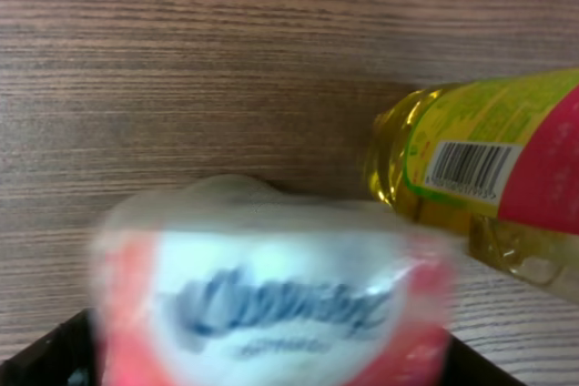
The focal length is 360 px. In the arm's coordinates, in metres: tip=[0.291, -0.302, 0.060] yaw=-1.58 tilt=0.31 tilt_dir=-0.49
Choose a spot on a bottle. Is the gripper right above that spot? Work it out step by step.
Bottle: at (485, 155)
Where the gripper would land: (222, 246)
Error right in the picture ≈ 0.070 m
Error up in the picture ≈ 0.046 m
Picture right, in the arm's axes = (cos(yaw), sin(yaw)) = (cos(-1.58), sin(-1.58)) = (-0.009, -1.000)
Picture up, in the arm's axes = (-sin(yaw), cos(yaw)) = (1.000, -0.009)
Move = error right × picture right + error up × picture up = 0.070 × (-0.009, -1.000) + 0.046 × (1.000, -0.009) = (0.045, -0.070) m
New position = tip + move = (0.291, -0.302) + (0.045, -0.070) = (0.336, -0.372) m
Distance to move = √(0.045² + (-0.070)²) = 0.083 m
Lined up (within 0.02 m)? 0.083 ≥ 0.02, so no
